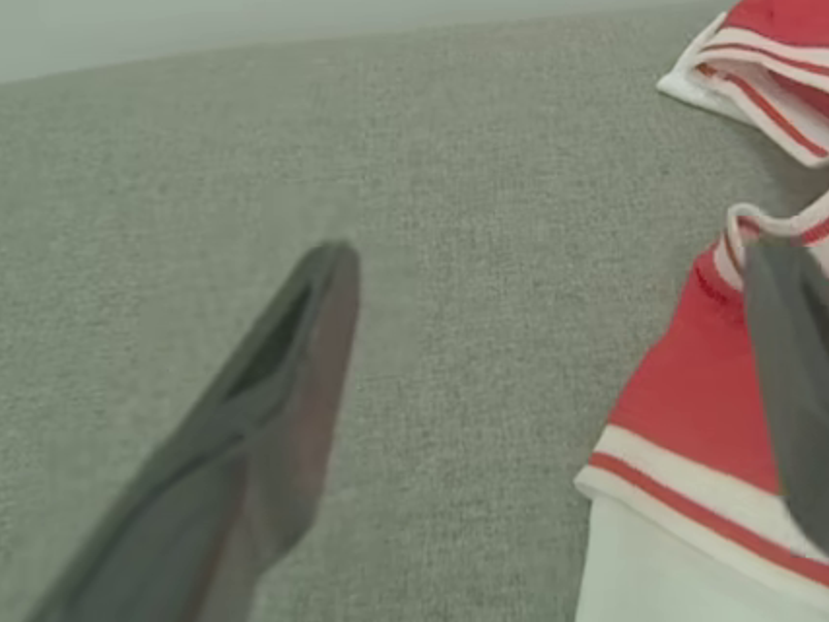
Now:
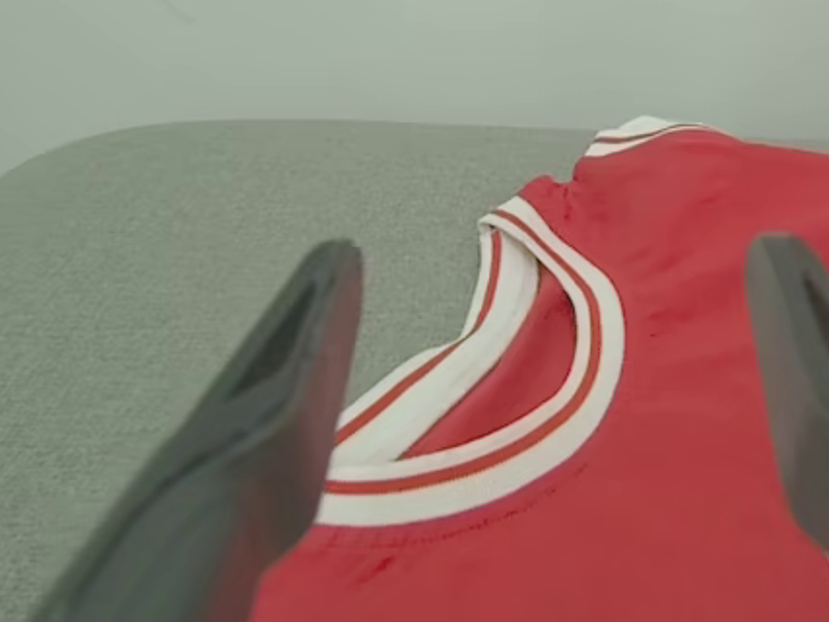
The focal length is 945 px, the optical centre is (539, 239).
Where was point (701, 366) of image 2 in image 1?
out of view
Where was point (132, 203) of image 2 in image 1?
out of view
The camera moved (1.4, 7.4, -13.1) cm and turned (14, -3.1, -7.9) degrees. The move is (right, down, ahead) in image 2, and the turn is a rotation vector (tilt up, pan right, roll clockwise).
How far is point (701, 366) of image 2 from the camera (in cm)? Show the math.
Same point in image 1: out of view, so can't triangulate
Depth by eye ≈ 28.2 cm
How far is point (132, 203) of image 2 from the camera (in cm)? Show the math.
Same point in image 1: out of view, so can't triangulate
Depth by eye ≈ 42.0 cm
